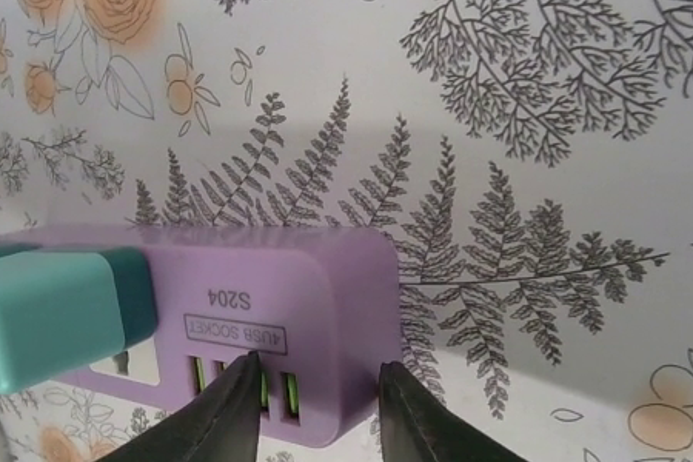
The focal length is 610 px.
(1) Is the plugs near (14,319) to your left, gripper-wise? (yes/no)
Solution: Yes
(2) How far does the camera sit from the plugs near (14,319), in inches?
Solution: 5.2 inches.
